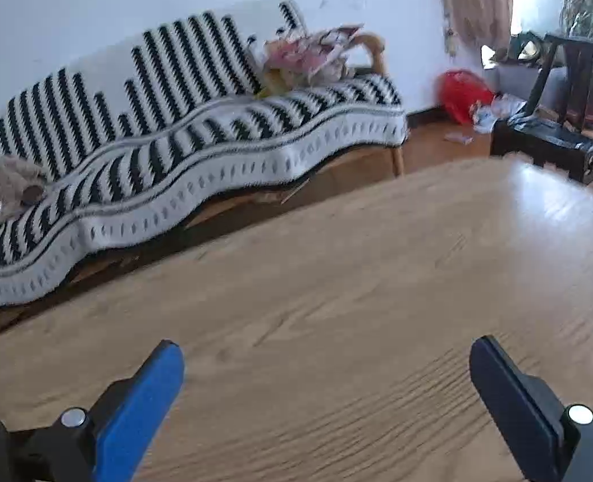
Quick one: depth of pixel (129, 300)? 40.0 cm
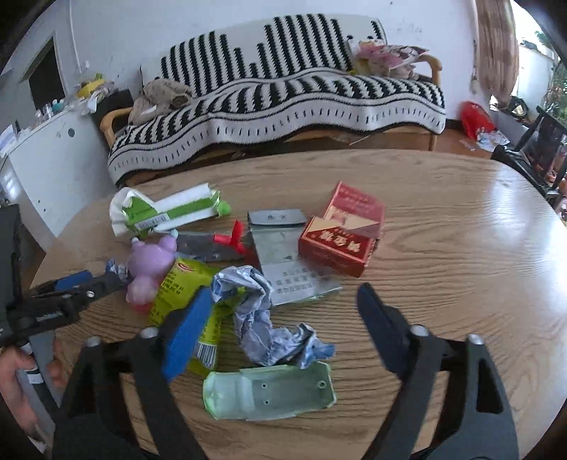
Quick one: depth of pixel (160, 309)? 13.6 cm
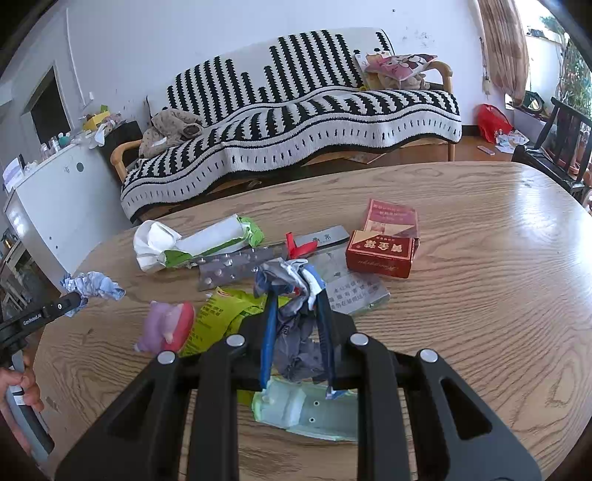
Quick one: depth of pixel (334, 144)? 79.7 cm
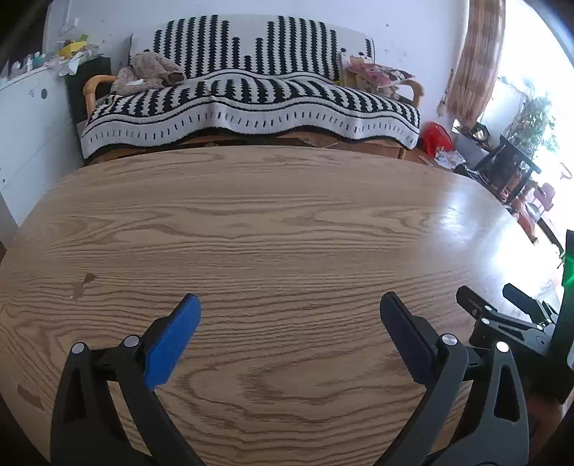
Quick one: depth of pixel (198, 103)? 66.9 cm
